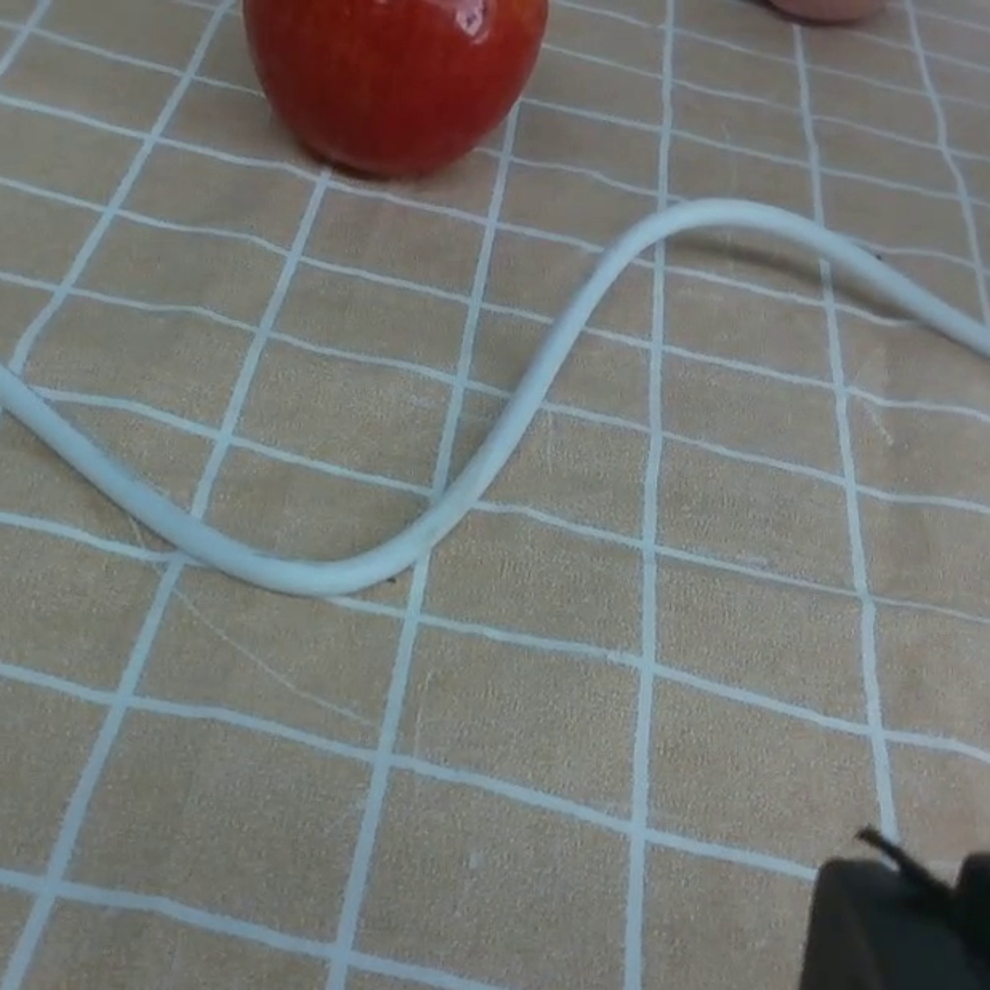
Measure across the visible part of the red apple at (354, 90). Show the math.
Physical span ≈ 6.6 cm
Endpoints: (263, 90), (523, 90)
Span in pixels = 523 − 263 = 260 px
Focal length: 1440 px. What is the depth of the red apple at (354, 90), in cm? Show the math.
Depth = focal length × physical span / span in pixels = 1440 × 6.6 / 260 = 36.6 cm
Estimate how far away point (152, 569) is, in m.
0.266
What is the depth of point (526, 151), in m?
0.414
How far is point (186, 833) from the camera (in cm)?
22.8
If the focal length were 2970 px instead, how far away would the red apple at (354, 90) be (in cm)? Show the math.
Depth = focal length × physical span / span in pixels = 2970 × 6.6 / 260 = 75.4 cm
